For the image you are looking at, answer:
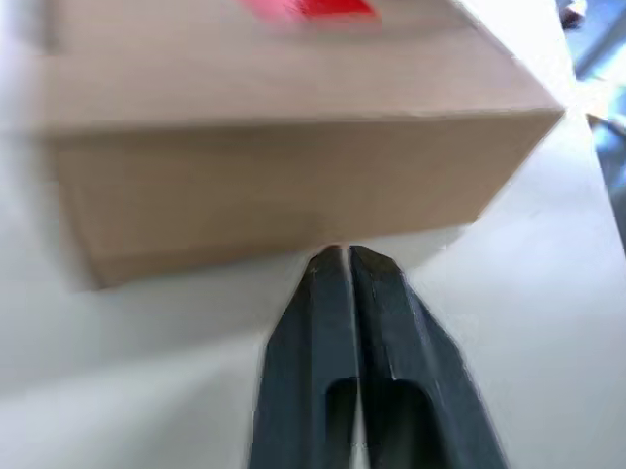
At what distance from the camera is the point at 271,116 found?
76mm

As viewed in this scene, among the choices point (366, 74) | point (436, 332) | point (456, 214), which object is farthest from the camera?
point (456, 214)

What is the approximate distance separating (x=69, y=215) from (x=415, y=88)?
0.271 feet

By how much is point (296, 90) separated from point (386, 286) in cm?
4.5

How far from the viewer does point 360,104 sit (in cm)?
8.6

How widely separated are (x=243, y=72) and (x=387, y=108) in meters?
0.032

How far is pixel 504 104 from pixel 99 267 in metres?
0.112

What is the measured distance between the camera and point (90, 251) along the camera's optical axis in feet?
0.304

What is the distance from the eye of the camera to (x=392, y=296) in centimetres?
6.9

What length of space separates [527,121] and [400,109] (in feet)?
0.147

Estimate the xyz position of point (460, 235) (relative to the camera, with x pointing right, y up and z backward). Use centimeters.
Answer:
(5.7, 0.0, -15.2)

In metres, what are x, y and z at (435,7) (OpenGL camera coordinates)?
(0.042, 0.078, -0.135)

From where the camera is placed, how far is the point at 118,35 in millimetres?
83

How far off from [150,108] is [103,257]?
4.3cm

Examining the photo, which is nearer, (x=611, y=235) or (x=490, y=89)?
(x=490, y=89)

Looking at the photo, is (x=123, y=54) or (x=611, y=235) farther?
(x=611, y=235)

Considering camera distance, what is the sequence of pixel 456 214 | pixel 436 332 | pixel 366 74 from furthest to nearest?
pixel 456 214 → pixel 366 74 → pixel 436 332

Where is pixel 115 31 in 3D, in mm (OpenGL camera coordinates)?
(-42, 43, -83)

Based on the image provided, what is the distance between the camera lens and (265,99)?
7.9 centimetres

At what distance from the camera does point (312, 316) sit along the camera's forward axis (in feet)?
0.217

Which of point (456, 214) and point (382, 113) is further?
point (456, 214)

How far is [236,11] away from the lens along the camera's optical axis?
0.324 ft

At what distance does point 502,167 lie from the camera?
0.414 feet
